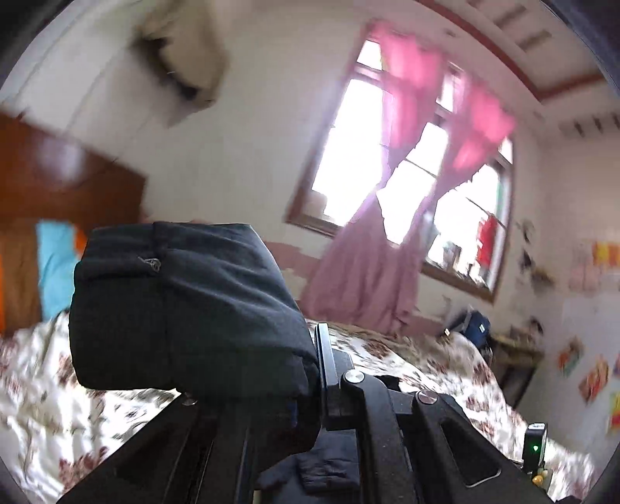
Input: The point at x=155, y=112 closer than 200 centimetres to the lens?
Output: yes
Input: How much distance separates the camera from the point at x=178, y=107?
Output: The depth is 109 centimetres.
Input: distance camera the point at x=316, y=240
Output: I'd say 132 centimetres.
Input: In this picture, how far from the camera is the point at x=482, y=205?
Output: The depth is 152 centimetres.
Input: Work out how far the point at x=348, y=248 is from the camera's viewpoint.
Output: Close to 129 centimetres.
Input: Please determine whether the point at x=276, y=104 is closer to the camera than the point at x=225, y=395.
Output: no
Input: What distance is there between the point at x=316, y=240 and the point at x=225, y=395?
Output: I'd say 127 centimetres.
